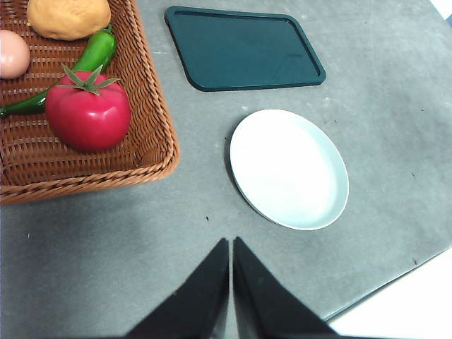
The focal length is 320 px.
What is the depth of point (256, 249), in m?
0.389
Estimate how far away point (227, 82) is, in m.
0.493
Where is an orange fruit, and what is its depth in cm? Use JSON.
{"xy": [68, 16], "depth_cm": 36.2}
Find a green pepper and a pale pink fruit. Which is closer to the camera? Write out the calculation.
Green pepper: at (89, 57), depth: about 37.3 cm
Pale pink fruit: at (13, 54), depth: about 33.5 cm
Depths: 33.5 < 37.3
Closer to the camera: pale pink fruit
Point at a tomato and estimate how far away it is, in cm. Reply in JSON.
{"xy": [89, 114], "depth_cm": 29.6}
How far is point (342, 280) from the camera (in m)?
0.416
